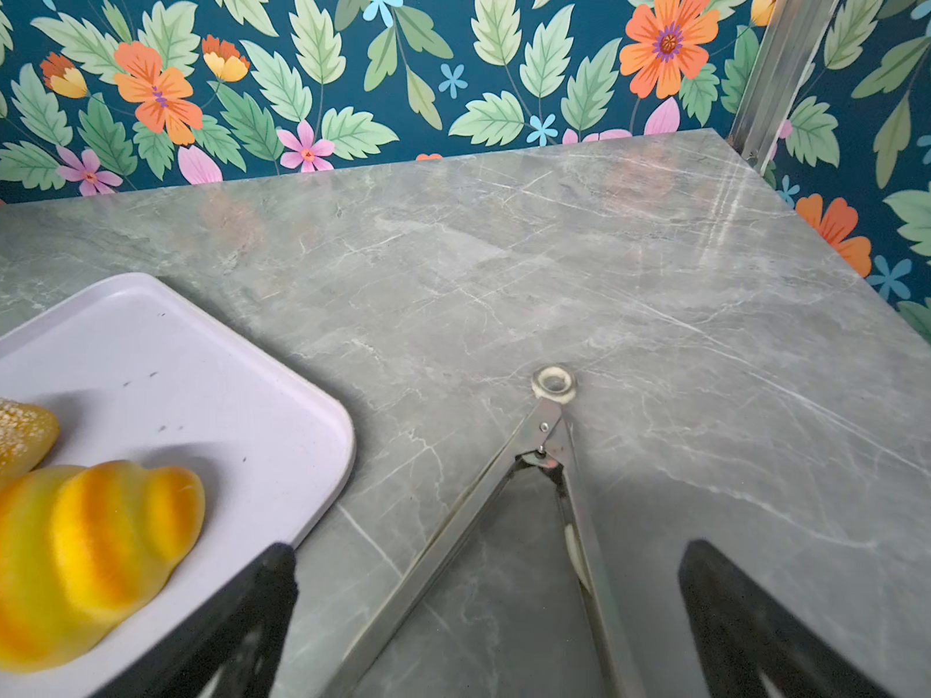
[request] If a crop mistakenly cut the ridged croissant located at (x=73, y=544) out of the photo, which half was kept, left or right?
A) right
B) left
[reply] A
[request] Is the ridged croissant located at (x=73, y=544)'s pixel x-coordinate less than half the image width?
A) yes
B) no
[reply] A
